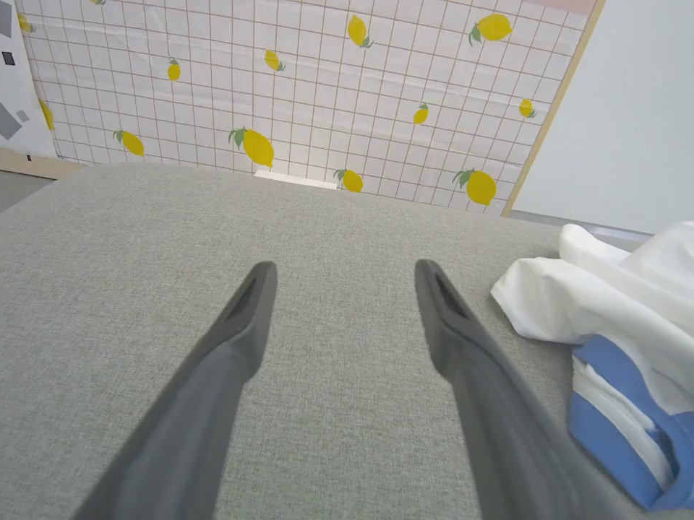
Depth-wise, of the surface at x=554, y=40 and the garment @ x=666, y=325, the nearer is the garment @ x=666, y=325.
Depth-wise, of the surface at x=16, y=487 and the surface at x=197, y=26, the nearer is the surface at x=16, y=487.
Depth-wise, of the surface at x=387, y=126 and the surface at x=316, y=316, the nearer is the surface at x=316, y=316.
Depth-wise, of the surface at x=100, y=210 and the surface at x=139, y=315, the nearer is the surface at x=139, y=315.
From the garment @ x=666, y=325 to the surface at x=16, y=487 it is 31.9 centimetres.
The distance separating the surface at x=316, y=316 and the surface at x=139, y=315 is roughly 11.4 centimetres.
Taking depth into account, the surface at x=197, y=26 and the surface at x=100, y=210 are 63.6 centimetres apart.
